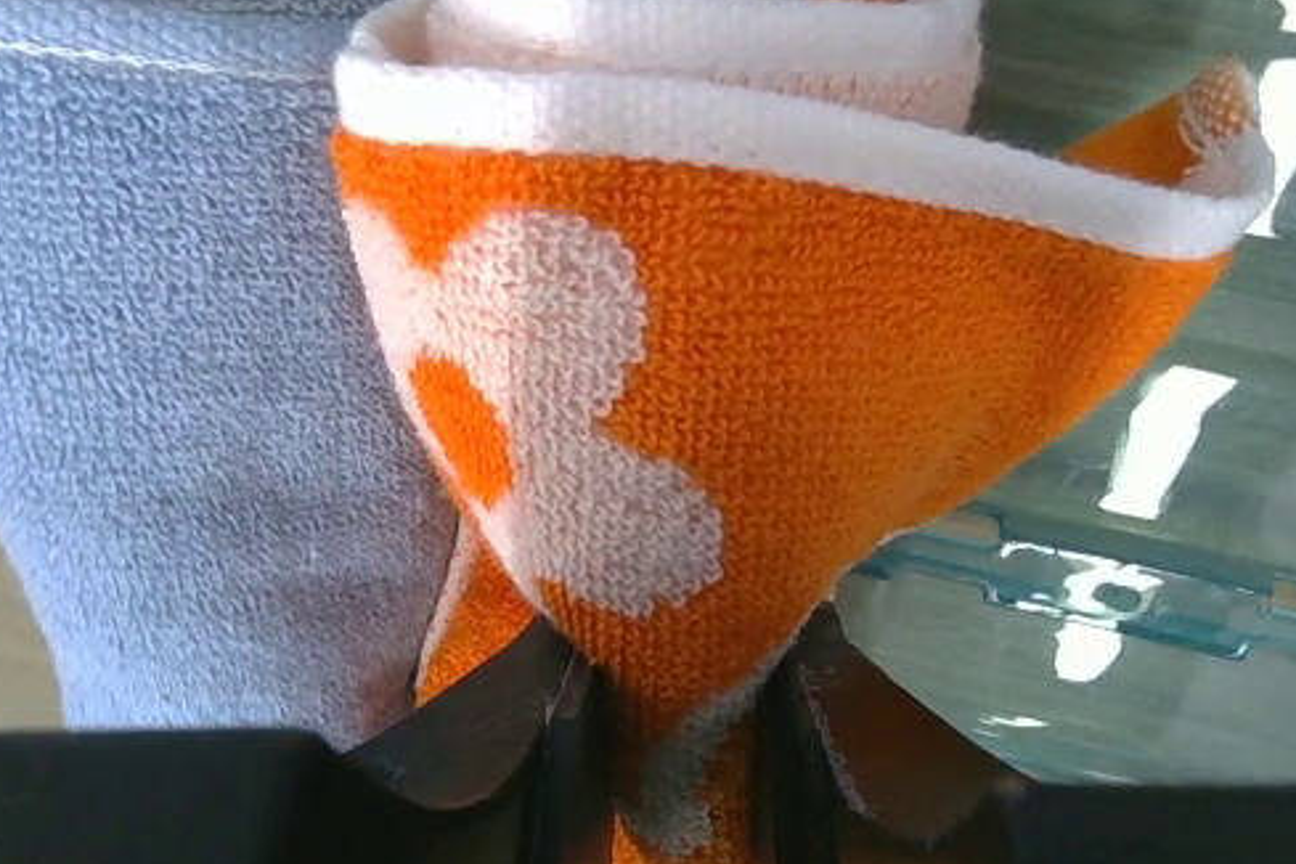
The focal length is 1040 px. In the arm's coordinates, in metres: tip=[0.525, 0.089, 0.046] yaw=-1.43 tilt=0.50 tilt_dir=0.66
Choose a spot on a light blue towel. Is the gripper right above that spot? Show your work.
Light blue towel: at (94, 88)
Going straight down, the gripper lands at: (737, 481)
Offset right in the image ≈ -0.054 m
Offset up in the image ≈ 0.069 m
Image right, in the arm's axes = (cos(yaw), sin(yaw)) = (cos(-1.43), sin(-1.43)) = (0.140, -0.990)
Image up, in the arm's axes = (-sin(yaw), cos(yaw)) = (0.990, 0.140)
Move = offset right × image right + offset up × image up = -0.054 × (0.140, -0.990) + 0.069 × (0.990, 0.140) = (0.061, 0.063) m
New position = tip + move = (0.525, 0.089) + (0.061, 0.063) = (0.586, 0.152) m
Distance to move = √(0.061² + 0.063²) = 0.088 m
Lined up (within 0.02 m)? 0.088 ≥ 0.02, so no
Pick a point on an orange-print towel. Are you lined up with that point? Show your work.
Orange-print towel: at (722, 319)
Going straight down, the gripper lands at: (737, 481)
Offset right in the image ≈ 0.016 m
Offset up in the image ≈ 0.055 m
Image right, in the arm's axes = (cos(yaw), sin(yaw)) = (cos(-1.43), sin(-1.43)) = (0.140, -0.990)
Image up, in the arm's axes = (-sin(yaw), cos(yaw)) = (0.990, 0.140)
Move = offset right × image right + offset up × image up = 0.016 × (0.140, -0.990) + 0.055 × (0.990, 0.140) = (0.057, -0.008) m
New position = tip + move = (0.525, 0.089) + (0.057, -0.008) = (0.582, 0.081) m
Distance to move = √(0.057² + (-0.008)²) = 0.058 m
Lined up (within 0.02 m)? 0.058 ≥ 0.02, so no
